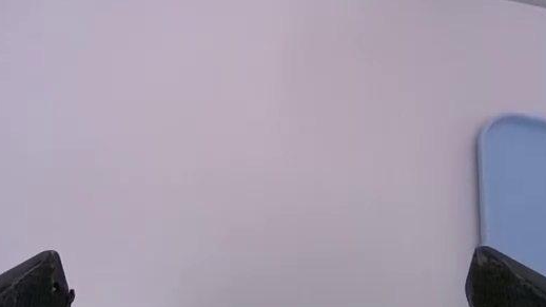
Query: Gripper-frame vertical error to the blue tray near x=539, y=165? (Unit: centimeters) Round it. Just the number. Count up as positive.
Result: -10
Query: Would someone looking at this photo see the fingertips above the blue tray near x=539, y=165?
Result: no
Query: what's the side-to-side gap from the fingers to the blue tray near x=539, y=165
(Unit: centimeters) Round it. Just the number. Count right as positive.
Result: 22
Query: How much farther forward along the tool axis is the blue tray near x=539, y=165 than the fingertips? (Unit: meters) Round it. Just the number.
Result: 0.21
